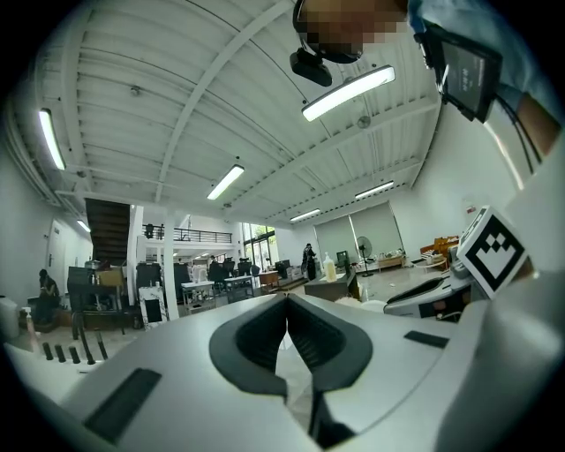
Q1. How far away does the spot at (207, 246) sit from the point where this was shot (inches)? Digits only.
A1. 210.0

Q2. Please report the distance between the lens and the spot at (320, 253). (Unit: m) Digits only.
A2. 5.666

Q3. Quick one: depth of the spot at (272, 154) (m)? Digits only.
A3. 2.224

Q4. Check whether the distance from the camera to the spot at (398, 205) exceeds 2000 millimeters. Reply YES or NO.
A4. YES.

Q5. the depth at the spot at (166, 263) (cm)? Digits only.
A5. 235.2

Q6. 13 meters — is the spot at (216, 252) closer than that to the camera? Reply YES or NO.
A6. YES.

